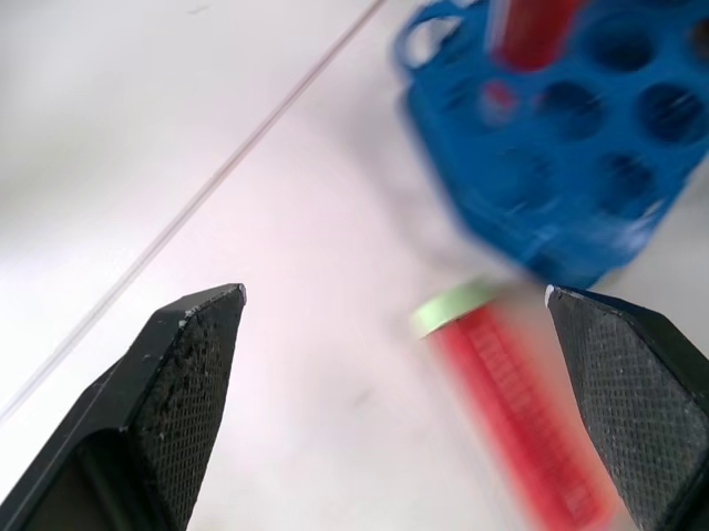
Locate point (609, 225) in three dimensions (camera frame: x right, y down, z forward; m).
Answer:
(0.089, -0.015, 0.151)

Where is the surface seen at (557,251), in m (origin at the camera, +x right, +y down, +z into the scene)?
(0.073, -0.006, 0.155)

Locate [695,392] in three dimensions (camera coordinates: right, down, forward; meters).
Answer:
(0.046, 0.017, 0.058)

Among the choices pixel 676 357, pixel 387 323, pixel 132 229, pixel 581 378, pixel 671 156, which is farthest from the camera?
pixel 132 229

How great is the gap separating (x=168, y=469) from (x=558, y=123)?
0.547 ft

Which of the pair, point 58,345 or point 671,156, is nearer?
point 671,156

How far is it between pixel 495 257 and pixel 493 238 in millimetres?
17

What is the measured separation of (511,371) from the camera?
17.7 cm

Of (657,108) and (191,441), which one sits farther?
(657,108)

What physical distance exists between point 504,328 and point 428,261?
44mm

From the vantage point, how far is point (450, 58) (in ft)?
0.584

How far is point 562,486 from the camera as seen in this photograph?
16.2 cm

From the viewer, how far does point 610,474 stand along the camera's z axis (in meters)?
0.079

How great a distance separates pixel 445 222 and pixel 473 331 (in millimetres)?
53

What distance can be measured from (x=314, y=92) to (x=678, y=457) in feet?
0.735

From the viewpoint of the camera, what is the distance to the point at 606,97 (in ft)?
0.524

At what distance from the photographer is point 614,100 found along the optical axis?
0.522 feet

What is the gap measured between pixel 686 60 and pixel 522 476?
16.7 cm

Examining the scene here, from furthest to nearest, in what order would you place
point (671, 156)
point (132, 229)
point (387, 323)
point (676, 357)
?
point (132, 229)
point (387, 323)
point (671, 156)
point (676, 357)

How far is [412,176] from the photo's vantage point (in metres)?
0.211

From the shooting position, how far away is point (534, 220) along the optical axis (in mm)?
156

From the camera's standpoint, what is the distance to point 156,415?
0.200ft
